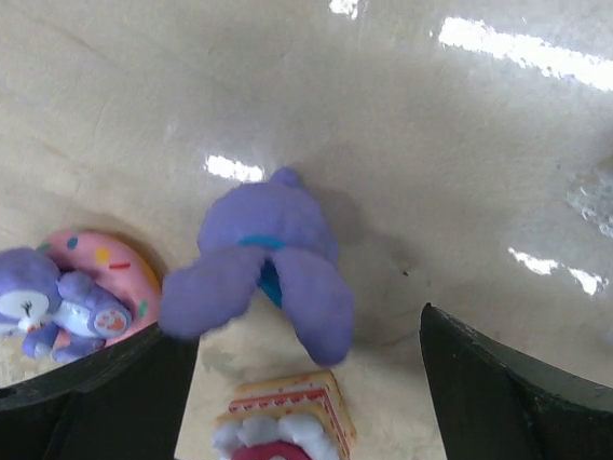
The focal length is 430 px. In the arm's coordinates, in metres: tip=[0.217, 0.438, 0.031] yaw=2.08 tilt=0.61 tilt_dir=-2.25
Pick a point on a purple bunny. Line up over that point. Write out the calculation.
Purple bunny: at (36, 301)
Going straight down, the gripper lands at: (320, 297)
Error right in the picture ≈ -0.092 m
Error up in the picture ≈ 0.006 m
Picture right, in the arm's axes = (cos(yaw), sin(yaw)) = (cos(2.08), sin(2.08)) = (-0.487, 0.873)
Picture up, in the arm's axes = (-sin(yaw), cos(yaw)) = (-0.873, -0.487)
Move = error right × picture right + error up × picture up = -0.092 × (-0.487, 0.873) + 0.006 × (-0.873, -0.487) = (0.040, -0.083) m
Goal = tip + move = (0.217, 0.438) + (0.040, -0.083) = (0.257, 0.355) m
Distance to move = √(0.040² + (-0.083)²) = 0.092 m
Lined up before moving (within 0.02 m)? 0.092 ≥ 0.02, so no
